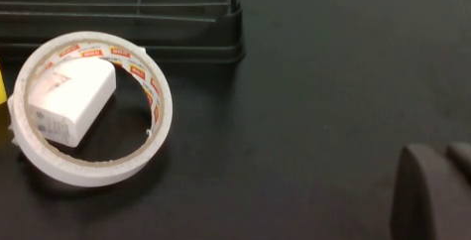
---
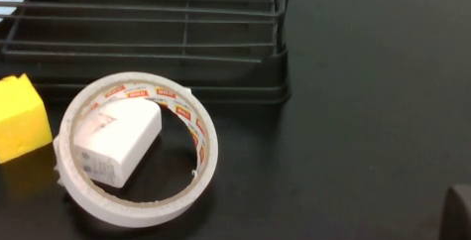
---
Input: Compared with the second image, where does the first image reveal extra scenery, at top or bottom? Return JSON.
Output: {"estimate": "bottom"}
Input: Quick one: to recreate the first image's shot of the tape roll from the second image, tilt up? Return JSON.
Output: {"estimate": "no"}
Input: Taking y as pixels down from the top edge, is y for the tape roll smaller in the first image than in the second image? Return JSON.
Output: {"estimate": "yes"}
